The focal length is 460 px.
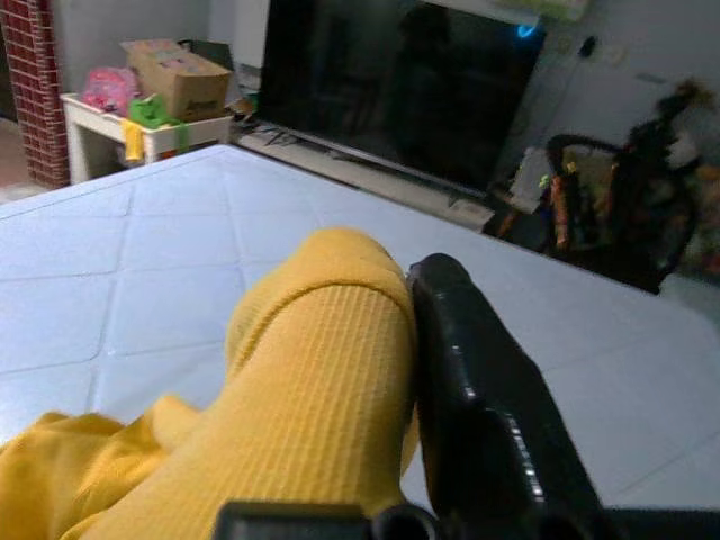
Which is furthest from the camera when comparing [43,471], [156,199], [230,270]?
[156,199]

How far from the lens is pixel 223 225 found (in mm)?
508

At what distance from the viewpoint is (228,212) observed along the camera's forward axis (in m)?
0.54

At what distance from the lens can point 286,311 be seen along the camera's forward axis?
0.07m

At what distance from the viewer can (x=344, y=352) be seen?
0.07 m

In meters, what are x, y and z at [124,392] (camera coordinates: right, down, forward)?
(-0.150, 0.081, 0.291)

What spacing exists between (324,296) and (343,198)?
59.7 cm

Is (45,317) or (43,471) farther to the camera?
(45,317)

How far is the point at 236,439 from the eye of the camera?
7.3 centimetres

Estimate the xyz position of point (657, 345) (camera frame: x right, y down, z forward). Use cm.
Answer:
(32.9, 9.0, 50.5)

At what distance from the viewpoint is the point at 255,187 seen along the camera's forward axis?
0.62 meters

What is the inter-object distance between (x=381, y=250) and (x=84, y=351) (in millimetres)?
293

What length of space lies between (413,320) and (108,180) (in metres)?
0.57

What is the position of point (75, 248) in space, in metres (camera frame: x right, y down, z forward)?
(-0.255, -0.015, 0.411)

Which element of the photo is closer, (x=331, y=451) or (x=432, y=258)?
(x=331, y=451)

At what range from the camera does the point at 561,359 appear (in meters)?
0.44

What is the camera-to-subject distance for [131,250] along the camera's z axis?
427mm

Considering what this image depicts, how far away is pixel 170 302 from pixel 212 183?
264mm

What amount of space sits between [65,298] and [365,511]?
1.196 ft

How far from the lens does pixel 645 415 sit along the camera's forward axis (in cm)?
39.3

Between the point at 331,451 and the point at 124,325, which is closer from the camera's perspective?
the point at 331,451

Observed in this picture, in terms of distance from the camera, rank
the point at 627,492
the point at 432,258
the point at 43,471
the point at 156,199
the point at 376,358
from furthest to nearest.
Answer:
1. the point at 156,199
2. the point at 627,492
3. the point at 43,471
4. the point at 432,258
5. the point at 376,358

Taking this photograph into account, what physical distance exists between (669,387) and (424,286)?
476 millimetres
